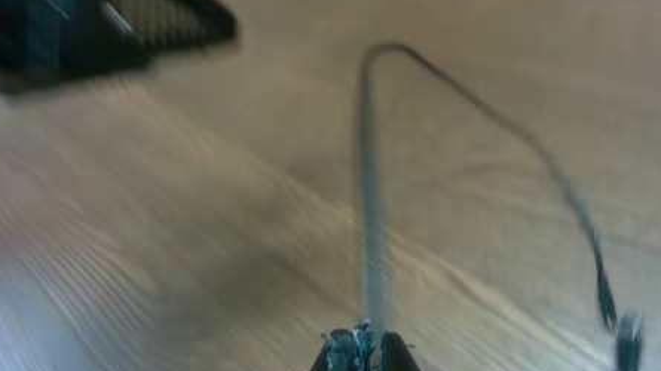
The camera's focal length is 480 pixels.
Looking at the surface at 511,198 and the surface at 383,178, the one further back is the surface at 383,178.
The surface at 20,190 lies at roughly 68.2 cm from the camera.
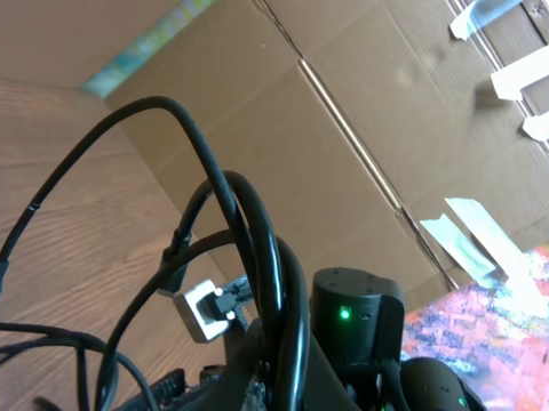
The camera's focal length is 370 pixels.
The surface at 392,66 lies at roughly 73.9 cm from the camera.
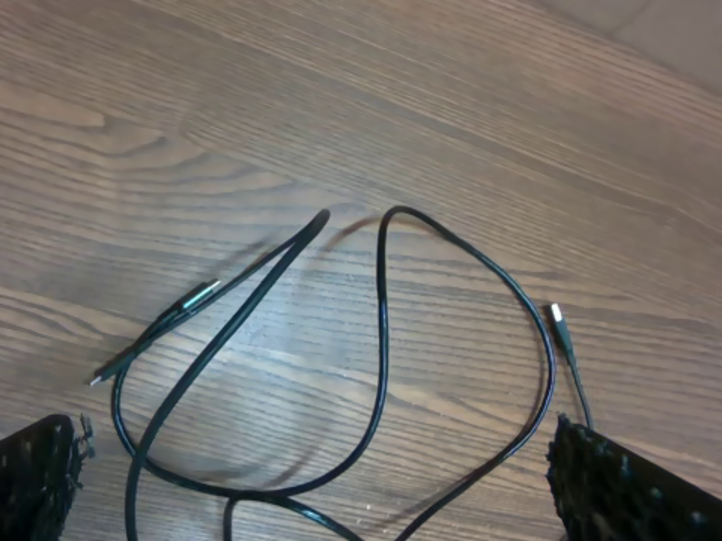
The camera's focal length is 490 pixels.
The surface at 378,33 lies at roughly 39.9 cm from the camera.
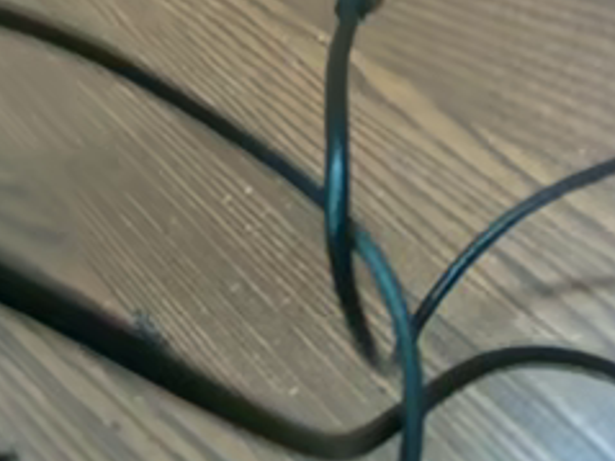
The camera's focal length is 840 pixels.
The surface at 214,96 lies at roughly 41.9 cm from the camera.
